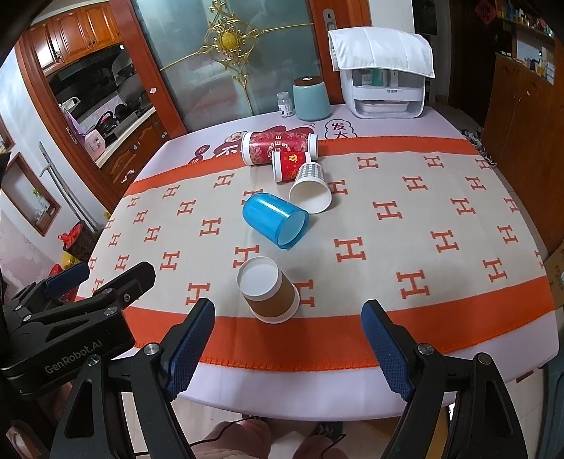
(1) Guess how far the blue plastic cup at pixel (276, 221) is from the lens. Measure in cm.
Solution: 35.3 cm.
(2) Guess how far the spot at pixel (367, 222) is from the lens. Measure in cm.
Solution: 38.6 cm.
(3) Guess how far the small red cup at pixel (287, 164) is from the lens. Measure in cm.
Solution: 45.4 cm.
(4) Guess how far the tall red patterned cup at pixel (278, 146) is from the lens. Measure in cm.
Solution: 49.6 cm.
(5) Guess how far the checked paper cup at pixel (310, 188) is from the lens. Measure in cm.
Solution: 39.9 cm.
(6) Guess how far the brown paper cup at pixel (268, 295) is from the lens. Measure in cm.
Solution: 25.7 cm.
